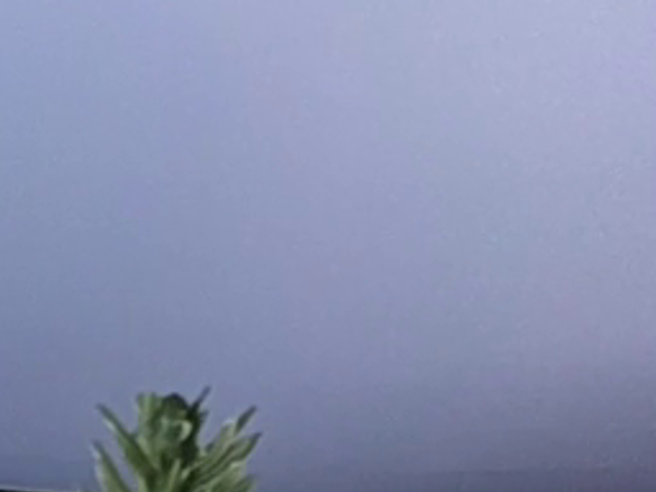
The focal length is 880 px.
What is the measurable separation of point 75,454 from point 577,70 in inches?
23.40

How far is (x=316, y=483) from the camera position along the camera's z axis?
2.377ft

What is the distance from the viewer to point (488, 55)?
1.612 ft

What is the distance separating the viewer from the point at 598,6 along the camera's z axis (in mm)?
457

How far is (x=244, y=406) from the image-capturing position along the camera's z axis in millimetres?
700

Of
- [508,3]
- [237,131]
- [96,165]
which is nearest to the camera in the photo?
[508,3]

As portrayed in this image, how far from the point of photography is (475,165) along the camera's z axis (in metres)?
0.530

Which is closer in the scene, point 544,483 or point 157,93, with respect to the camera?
point 157,93

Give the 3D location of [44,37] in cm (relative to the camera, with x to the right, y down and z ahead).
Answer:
(-19.0, -14.6, 57.1)

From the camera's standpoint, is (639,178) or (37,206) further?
(37,206)

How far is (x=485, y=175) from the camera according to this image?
1.746 feet

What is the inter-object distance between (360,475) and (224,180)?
273 mm

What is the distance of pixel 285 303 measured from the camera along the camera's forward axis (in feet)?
2.070

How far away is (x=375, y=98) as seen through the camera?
0.527 meters

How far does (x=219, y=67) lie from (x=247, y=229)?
119 millimetres

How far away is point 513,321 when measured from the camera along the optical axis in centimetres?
58.0

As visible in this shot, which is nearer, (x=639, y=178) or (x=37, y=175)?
(x=639, y=178)

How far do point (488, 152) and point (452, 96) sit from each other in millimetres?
41

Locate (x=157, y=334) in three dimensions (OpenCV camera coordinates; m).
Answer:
(-0.136, 0.071, 0.688)

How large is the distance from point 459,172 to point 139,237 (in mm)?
247

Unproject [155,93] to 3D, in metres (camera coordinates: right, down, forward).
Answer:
(-0.113, -0.102, 0.569)

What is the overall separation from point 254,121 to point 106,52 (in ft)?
0.364

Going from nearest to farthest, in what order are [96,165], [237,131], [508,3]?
[508,3] < [237,131] < [96,165]
